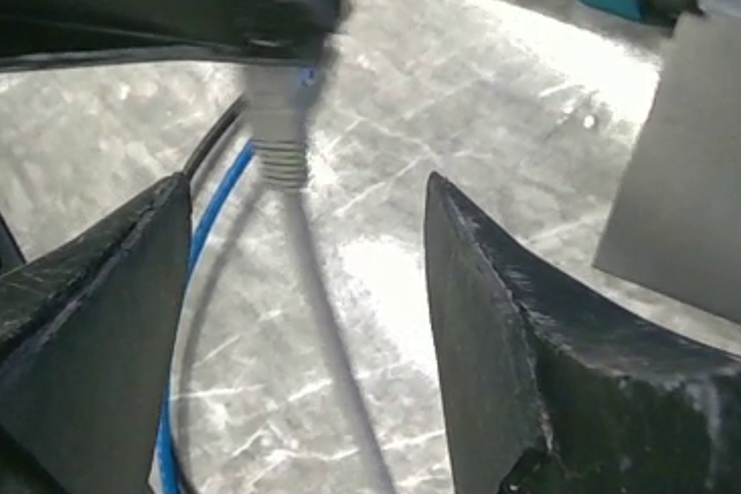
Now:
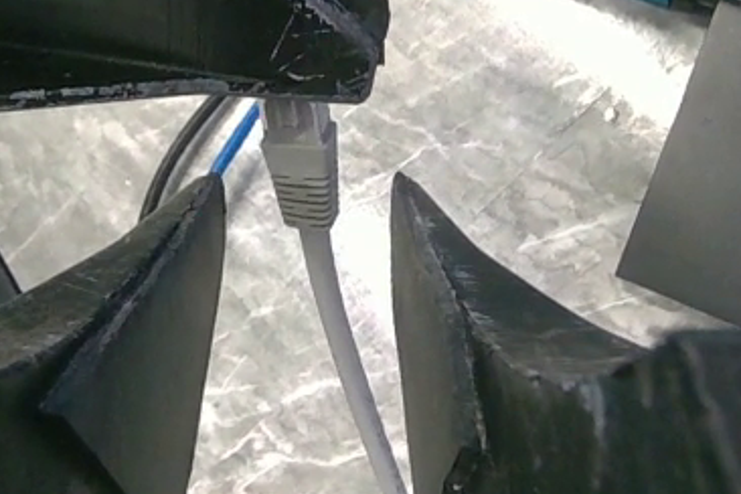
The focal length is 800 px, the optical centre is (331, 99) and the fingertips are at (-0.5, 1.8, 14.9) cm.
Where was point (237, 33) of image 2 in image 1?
[209, 5]
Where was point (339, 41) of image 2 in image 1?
[295, 10]
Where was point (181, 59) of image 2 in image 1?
[164, 29]
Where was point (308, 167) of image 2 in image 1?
[281, 130]
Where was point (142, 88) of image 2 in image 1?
[133, 52]
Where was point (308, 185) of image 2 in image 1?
[281, 147]
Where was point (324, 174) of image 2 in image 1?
[293, 138]
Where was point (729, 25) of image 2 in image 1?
[692, 33]
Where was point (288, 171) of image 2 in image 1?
[265, 135]
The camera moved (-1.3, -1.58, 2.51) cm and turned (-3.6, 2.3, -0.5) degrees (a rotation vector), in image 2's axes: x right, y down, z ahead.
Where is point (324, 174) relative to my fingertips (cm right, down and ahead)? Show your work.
Same point in image 1: (293, 138)
Lens distortion: small
Corrected for the turn = (293, 138) rotated by (3.6, -2.3, 0.5) degrees = (261, 87)
Shift in y = 87 - 174 = -87 px
Pixels from centre = 87 - 99 = -12 px
Depth = (focal length × move down - pixels from centre × move ahead) / shift = (800 × (-1.58) - (-12) × 2.51) / (-87) = (-1264 - (-30.12)) / (-87) = -1233.88 / (-87) = 14.2 cm
Right of the camera = (x - centre x) × depth / focal length = (324 - 331) × 14.2 / 800 = -0.1 cm
Down from the camera = (y - centre y) × depth / focal length = (174 - 99) × 14.2 / 800 = 1.3 cm
Offset = (right, down, depth) - fingertips = (-0.1, 1.3, 14.2) - (-0.5, 1.8, 14.9) = (0.4, -0.5, -0.7) cm
Is that point where the fingertips would close? yes
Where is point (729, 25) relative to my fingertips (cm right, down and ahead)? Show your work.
Same point in image 1: (692, 33)
Lens distortion: small
Corrected for the turn = (692, 33) rotated by (3.6, -2.3, 0.5) degrees = (657, -13)
Shift in x = 657 - 729 = -72 px
Pixels from centre = 657 - 331 = 326 px
Depth = (focal length × move right - pixels from centre × move ahead) / shift = (800 × (-1.3) - 326 × 2.51) / (-72) = (-1040 - 818.26) / (-72) = -1858.26 / (-72) = 25.8 cm
Right of the camera ≈ 13.0 cm
Down from the camera ≈ -2.4 cm
Offset = (right, down, depth) - fingertips = (13.0, -2.4, 25.8) - (-0.5, 1.8, 14.9) = (13.5, -4.2, 10.9) cm
Is that point where the fingertips would close? no
